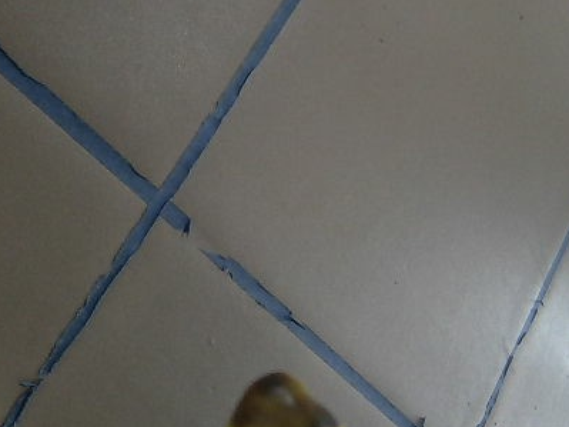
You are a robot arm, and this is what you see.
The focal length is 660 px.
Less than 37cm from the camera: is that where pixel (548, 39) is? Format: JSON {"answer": false}
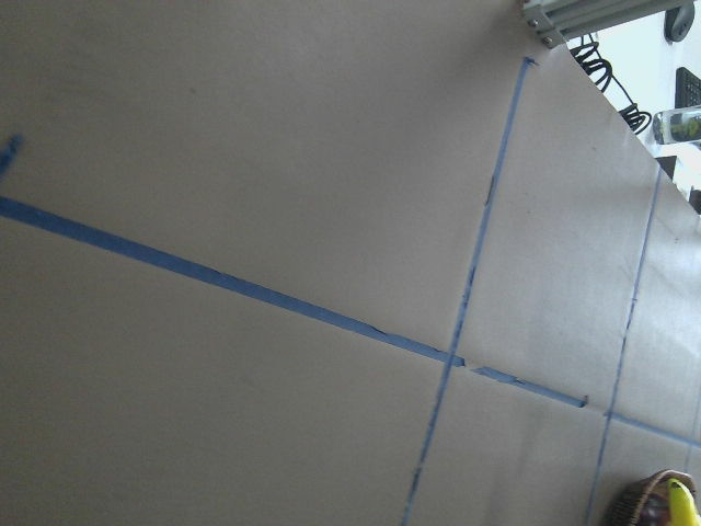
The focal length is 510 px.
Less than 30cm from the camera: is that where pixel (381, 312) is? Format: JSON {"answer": false}
